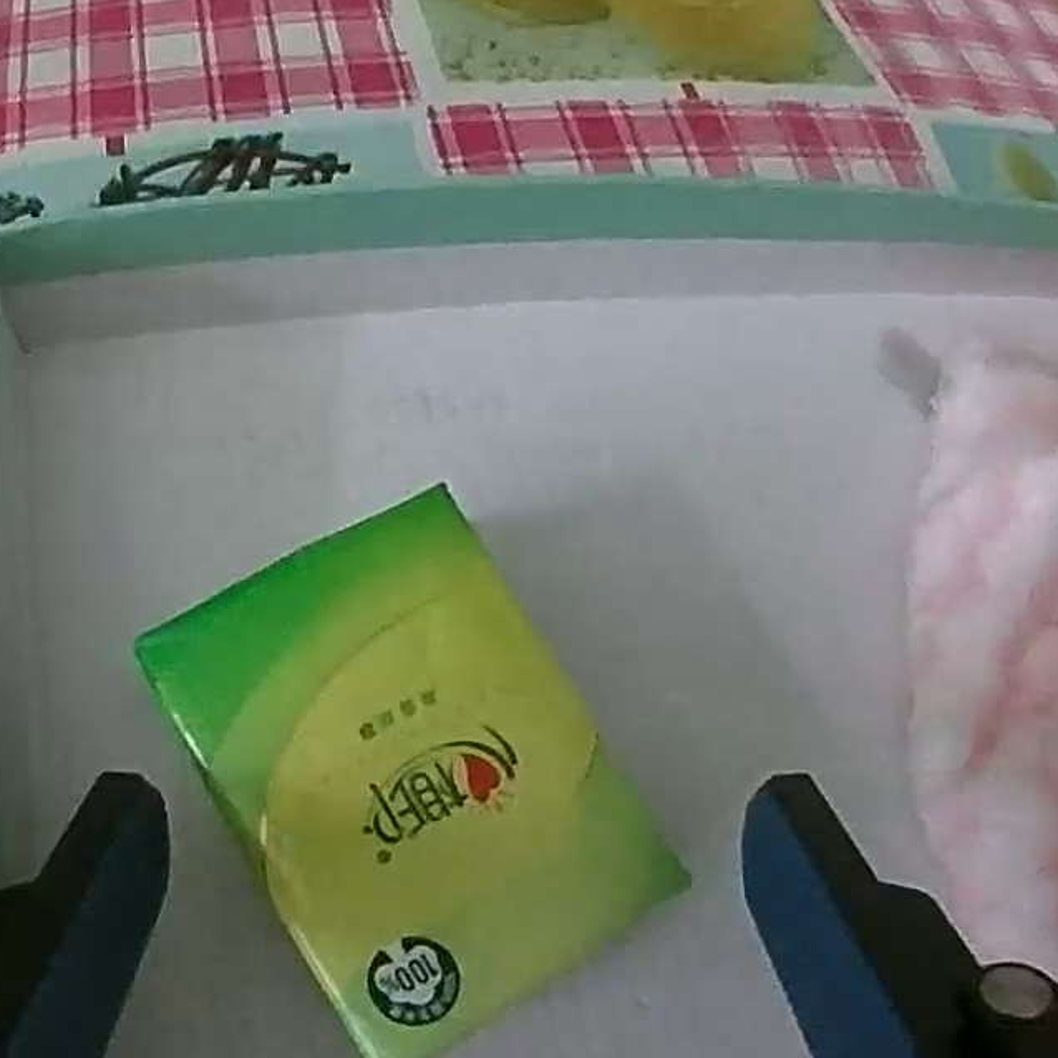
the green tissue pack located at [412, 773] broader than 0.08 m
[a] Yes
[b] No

b

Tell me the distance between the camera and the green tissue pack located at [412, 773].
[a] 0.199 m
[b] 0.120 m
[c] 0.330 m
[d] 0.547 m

b

